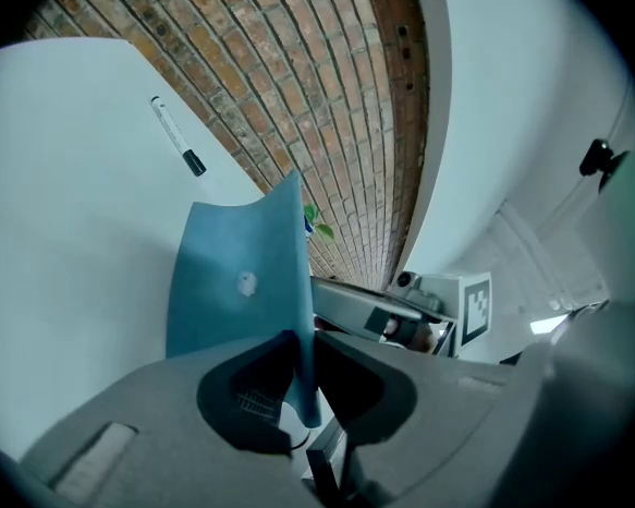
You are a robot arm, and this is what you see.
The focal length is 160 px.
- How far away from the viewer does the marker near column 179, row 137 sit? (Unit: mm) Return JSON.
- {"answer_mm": 153}
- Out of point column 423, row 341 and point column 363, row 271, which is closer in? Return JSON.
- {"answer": "point column 423, row 341"}
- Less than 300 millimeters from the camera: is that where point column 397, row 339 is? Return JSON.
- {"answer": true}
